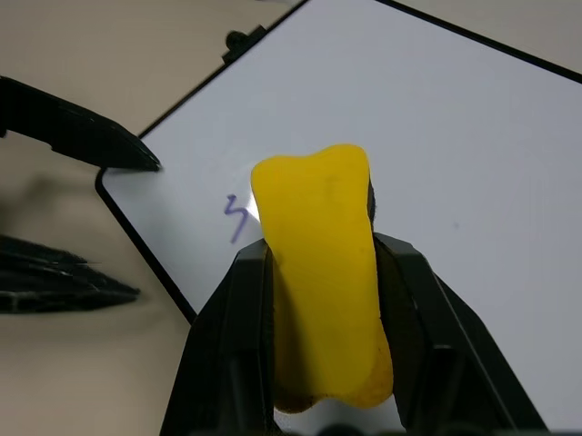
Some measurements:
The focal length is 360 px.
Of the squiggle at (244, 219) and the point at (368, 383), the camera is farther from the squiggle at (244, 219).
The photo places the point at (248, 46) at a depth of 20 cm.
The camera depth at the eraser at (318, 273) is 9 cm.
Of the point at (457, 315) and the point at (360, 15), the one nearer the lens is the point at (457, 315).
